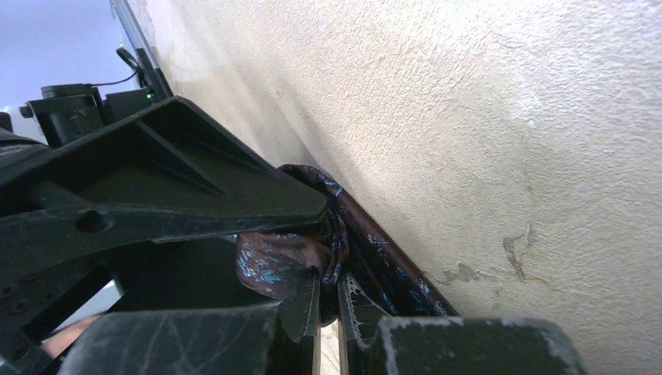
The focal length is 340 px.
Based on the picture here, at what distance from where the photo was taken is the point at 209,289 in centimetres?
16.8

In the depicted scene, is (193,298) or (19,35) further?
(19,35)

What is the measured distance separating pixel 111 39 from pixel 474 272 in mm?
810

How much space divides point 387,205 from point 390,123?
3.2 centimetres

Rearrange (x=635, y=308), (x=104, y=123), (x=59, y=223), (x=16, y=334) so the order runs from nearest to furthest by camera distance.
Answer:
(x=635, y=308)
(x=59, y=223)
(x=16, y=334)
(x=104, y=123)

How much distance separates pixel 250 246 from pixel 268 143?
0.277ft

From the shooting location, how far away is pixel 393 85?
10.9cm

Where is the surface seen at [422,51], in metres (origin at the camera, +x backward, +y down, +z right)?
(-0.095, -0.040, 0.024)

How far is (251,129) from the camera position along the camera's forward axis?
0.233 meters

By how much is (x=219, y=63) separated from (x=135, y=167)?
0.142 m

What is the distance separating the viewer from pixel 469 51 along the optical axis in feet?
0.274

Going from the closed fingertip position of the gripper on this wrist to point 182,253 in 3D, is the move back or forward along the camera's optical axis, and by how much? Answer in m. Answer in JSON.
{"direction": "forward", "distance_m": 0.035}

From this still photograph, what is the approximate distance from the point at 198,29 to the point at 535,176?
0.880 ft

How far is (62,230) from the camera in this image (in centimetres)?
9.8

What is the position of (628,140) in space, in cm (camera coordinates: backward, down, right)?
(-6.3, -1.0, 5.5)

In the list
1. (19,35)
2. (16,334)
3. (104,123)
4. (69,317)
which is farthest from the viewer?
(19,35)

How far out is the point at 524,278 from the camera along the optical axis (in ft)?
0.298

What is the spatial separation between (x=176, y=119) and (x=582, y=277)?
15.2 cm

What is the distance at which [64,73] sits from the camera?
2.145 feet

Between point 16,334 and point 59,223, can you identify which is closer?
point 59,223

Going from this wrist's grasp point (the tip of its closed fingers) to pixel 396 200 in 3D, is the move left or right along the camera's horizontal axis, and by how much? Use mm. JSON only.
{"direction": "right", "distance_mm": 24}

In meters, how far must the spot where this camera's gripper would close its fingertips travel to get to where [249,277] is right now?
0.039

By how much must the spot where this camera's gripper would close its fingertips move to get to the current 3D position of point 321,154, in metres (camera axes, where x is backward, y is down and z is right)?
(-0.016, -0.054, -0.005)

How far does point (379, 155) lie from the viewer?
125 mm

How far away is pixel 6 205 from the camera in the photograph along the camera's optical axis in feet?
0.322

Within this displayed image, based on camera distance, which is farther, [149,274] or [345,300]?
[149,274]

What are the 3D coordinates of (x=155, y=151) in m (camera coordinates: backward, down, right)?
(-0.131, -0.016, -0.071)
